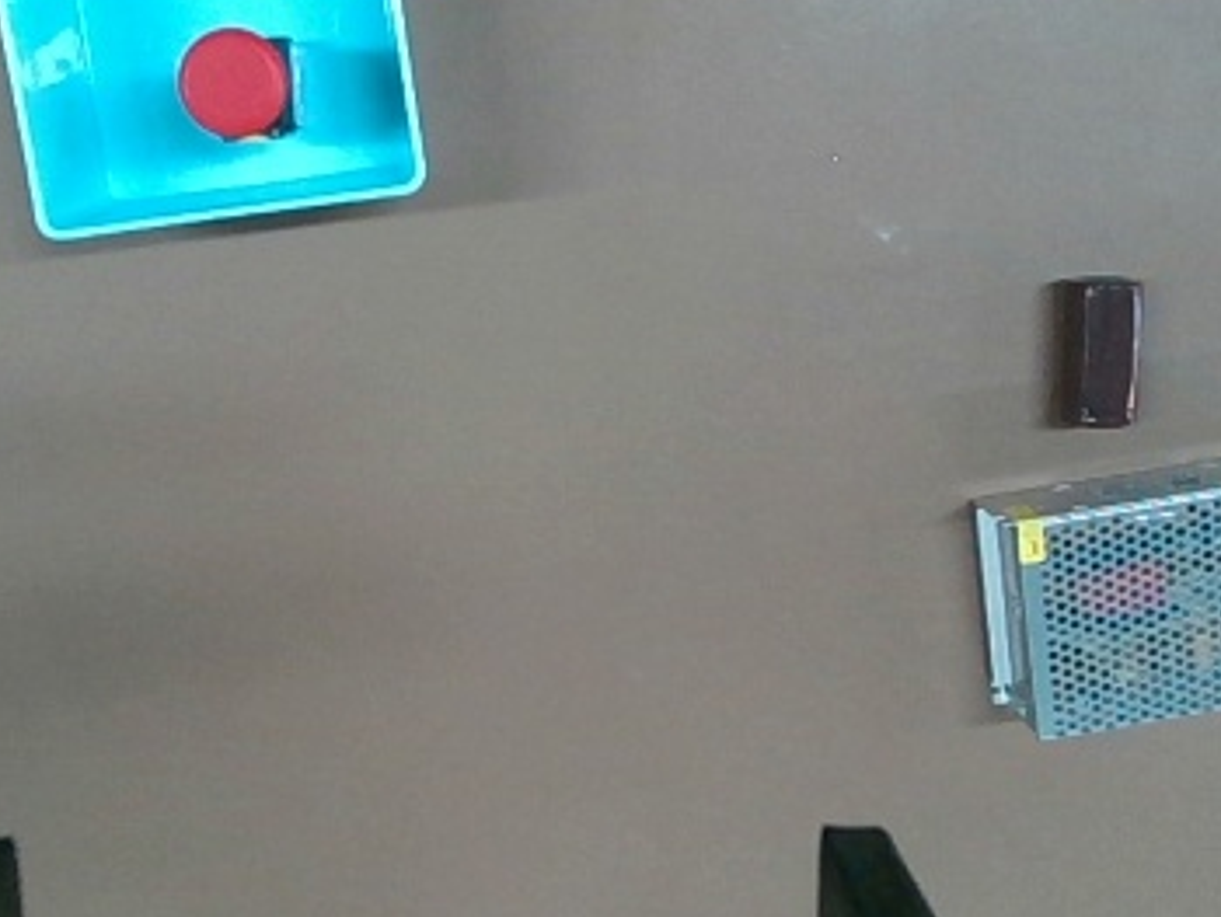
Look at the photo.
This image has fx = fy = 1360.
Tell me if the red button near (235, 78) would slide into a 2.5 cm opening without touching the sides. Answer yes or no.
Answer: No
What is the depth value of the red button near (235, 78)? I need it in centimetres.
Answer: 47.7 cm
